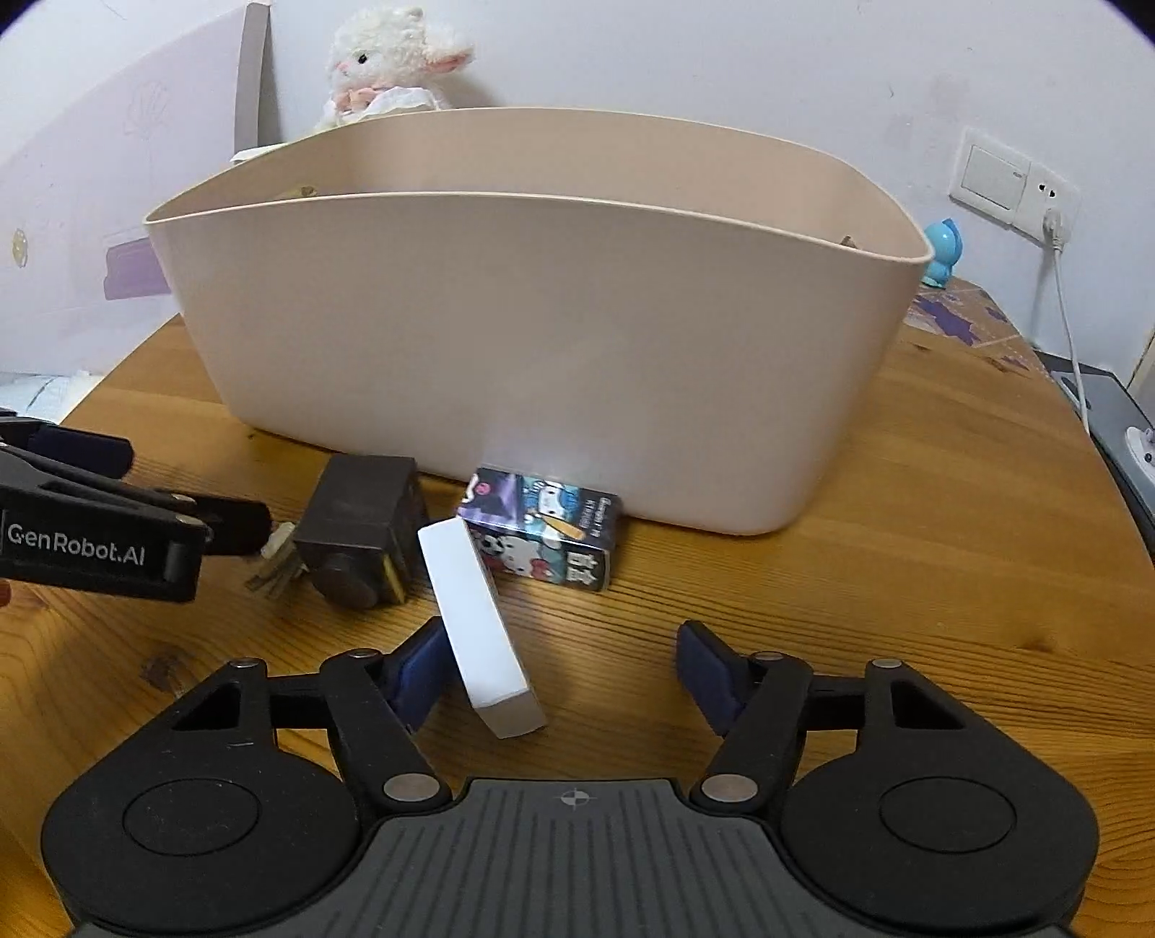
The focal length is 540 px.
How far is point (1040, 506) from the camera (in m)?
0.22
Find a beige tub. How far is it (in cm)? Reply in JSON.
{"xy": [535, 347], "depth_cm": 14.2}
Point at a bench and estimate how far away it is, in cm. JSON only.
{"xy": [901, 506], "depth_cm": 21.8}
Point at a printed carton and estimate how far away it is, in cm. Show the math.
Pixel: (542, 531)
Endpoints: (457, 510), (614, 545)
Span in pixels = sqrt((614 - 457)^2 + (545 - 510)^2) = 161 px
Actual span: about 5.3 cm
Depth = focal length * actual span / span in pixels = 540 * 5.3 / 161 = 17.8 cm
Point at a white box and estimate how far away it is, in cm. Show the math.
Pixel: (481, 625)
Endpoints: (449, 640), (502, 620)
Span in pixels = sqrt((502 - 449)^2 + (640 - 620)^2) = 57 px
Actual span: about 1.5 cm
Depth = focal length * actual span / span in pixels = 540 * 1.5 / 57 = 14.2 cm
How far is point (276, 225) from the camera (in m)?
0.12
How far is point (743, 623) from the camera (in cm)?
17.8
